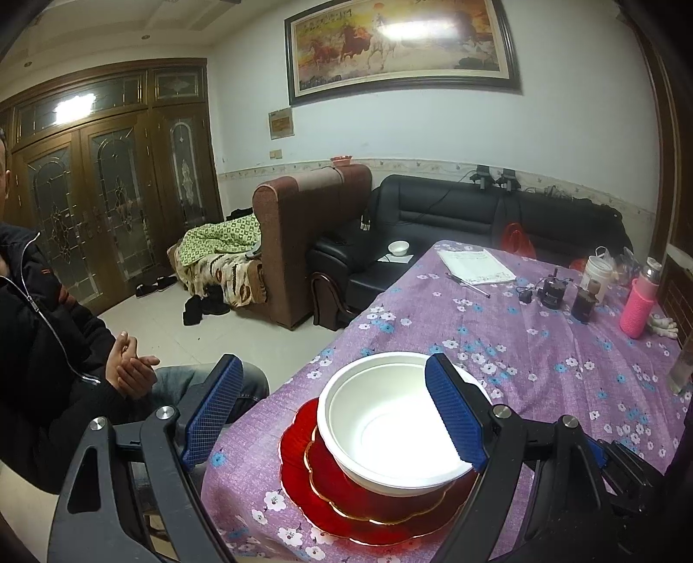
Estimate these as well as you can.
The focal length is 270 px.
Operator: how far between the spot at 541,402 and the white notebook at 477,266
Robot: 0.44 metres
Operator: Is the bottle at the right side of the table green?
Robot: No, the bottle at the right side of the table is pink.
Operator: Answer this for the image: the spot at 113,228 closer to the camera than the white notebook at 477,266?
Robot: no
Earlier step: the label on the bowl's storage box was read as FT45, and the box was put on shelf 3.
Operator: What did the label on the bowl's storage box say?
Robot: FT45
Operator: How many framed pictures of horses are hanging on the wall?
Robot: There is one framed picture of horses on the wall.
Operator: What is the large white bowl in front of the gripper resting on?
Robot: It is resting on a red, scalloped dish with gold edging.
